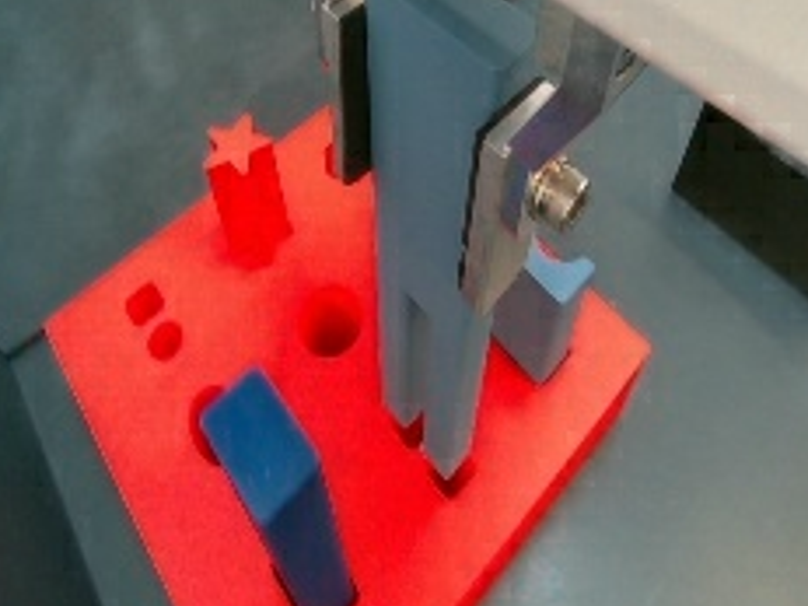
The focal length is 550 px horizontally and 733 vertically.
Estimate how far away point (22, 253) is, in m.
0.346
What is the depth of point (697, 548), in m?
0.281
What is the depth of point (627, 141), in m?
0.416
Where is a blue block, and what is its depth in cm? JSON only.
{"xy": [274, 471], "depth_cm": 14.6}
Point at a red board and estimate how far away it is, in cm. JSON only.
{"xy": [421, 558], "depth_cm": 23.5}
